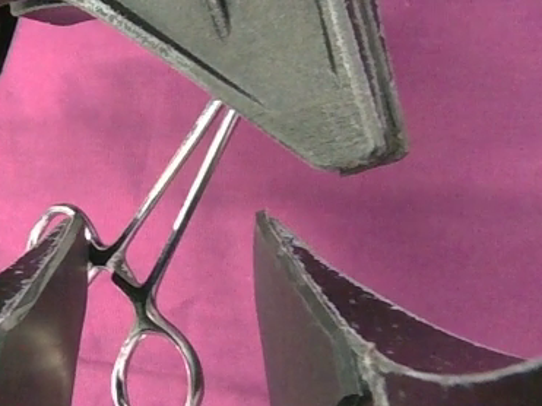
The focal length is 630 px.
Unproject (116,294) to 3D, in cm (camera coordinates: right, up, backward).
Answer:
(-6.4, -3.7, -25.5)

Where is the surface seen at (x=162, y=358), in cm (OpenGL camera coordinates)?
(-4.3, -6.0, -24.6)

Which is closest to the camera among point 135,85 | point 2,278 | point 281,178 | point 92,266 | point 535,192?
point 2,278

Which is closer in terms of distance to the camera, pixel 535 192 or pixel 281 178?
pixel 535 192

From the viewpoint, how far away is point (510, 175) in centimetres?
22.3

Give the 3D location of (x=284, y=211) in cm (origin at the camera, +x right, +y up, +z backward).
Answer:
(0.4, -0.3, -24.2)

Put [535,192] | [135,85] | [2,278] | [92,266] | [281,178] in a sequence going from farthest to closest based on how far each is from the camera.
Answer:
[135,85], [281,178], [535,192], [92,266], [2,278]

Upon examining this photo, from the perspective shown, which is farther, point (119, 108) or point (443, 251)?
point (119, 108)

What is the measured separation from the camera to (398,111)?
0.117 meters

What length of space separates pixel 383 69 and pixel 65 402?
84mm

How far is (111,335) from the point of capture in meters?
0.253

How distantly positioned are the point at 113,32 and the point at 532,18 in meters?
0.168

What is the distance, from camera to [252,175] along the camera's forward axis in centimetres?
24.8

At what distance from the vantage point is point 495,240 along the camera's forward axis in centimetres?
22.1

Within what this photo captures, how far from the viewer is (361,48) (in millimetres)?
108

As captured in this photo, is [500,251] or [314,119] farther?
[500,251]

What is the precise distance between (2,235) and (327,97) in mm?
214

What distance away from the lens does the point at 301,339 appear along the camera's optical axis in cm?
9.7

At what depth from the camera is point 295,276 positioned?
10.5cm

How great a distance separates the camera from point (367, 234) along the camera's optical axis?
0.233 m

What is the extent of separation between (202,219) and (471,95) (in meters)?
0.108

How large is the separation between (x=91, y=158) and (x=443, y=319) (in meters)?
0.154

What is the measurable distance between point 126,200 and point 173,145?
0.031 metres
